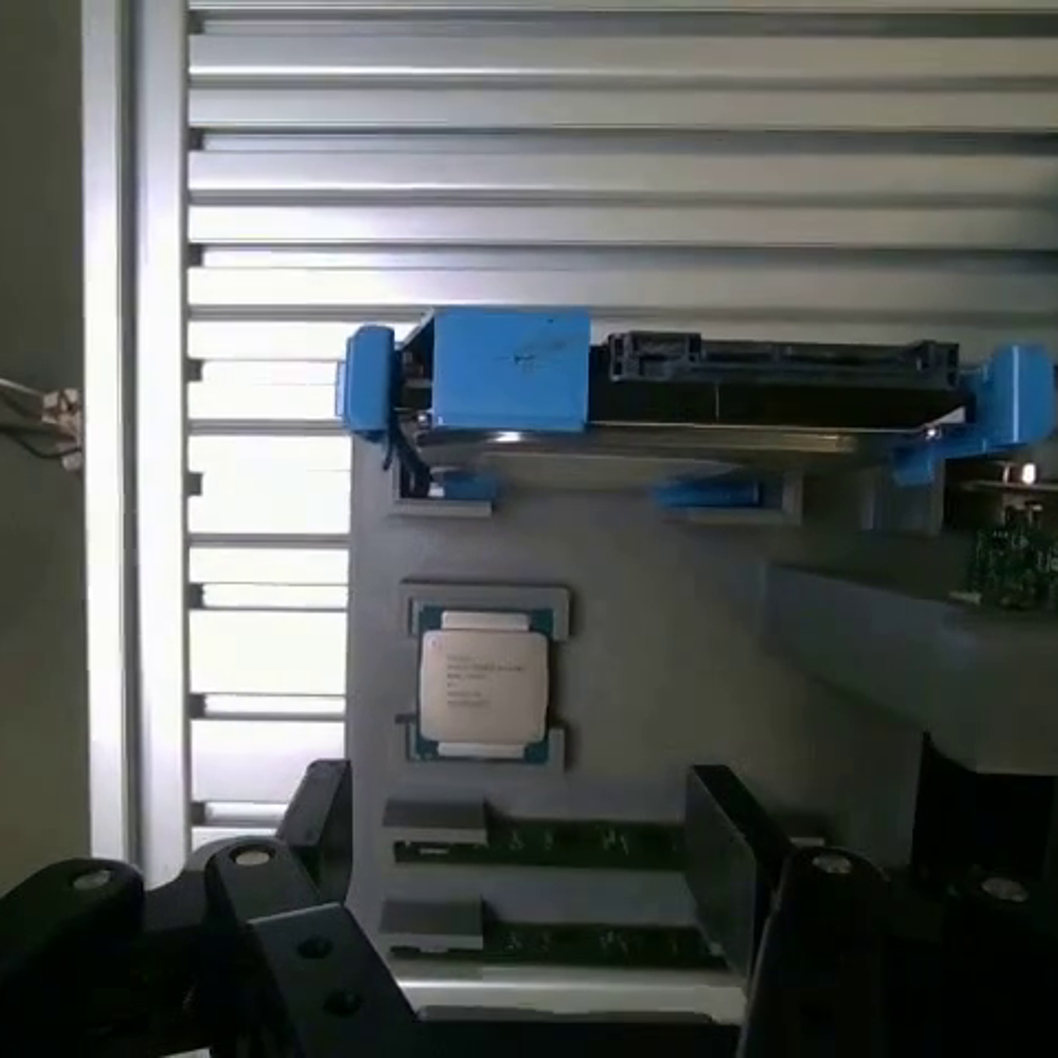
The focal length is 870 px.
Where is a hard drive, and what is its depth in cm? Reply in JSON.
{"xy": [710, 380], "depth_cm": 14.8}
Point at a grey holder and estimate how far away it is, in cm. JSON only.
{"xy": [668, 640], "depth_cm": 29.8}
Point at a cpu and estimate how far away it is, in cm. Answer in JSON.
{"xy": [488, 677], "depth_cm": 28.7}
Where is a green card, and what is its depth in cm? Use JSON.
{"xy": [1041, 565], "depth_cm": 24.3}
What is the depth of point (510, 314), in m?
0.14
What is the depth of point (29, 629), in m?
1.14
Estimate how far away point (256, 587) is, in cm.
31.0
